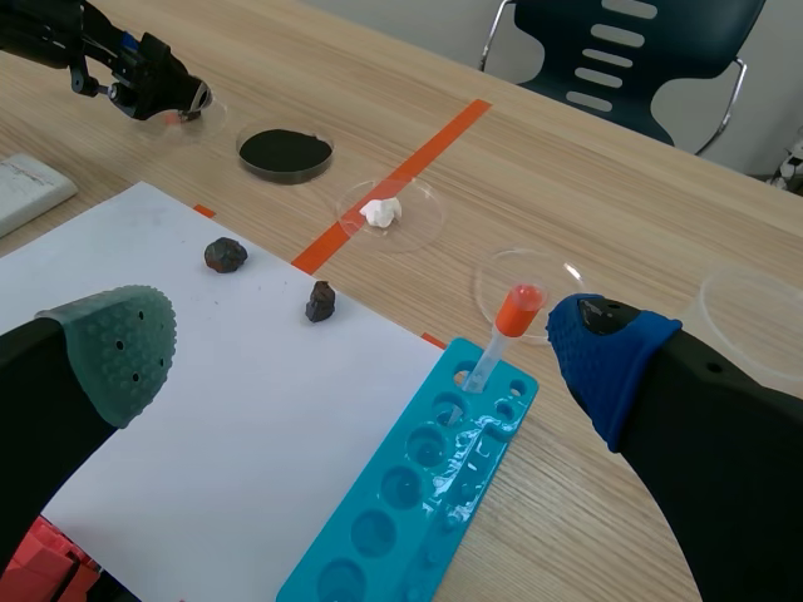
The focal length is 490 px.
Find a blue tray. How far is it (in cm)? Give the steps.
Pixel: (402, 514)
Opposite edges: (367, 464), (464, 531)
Apparent size = sqrt((464 - 367)**2 + (531 - 464)**2) = 118 px
Real size ~ 5.1 cm
Distance from the camera = focal length * real size / apparent size = 490 * 5.1 / 118 = 21.2 cm
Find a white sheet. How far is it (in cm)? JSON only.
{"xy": [240, 389], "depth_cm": 31.0}
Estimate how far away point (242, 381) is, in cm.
31.4
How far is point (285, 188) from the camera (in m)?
0.434
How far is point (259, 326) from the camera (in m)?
0.340
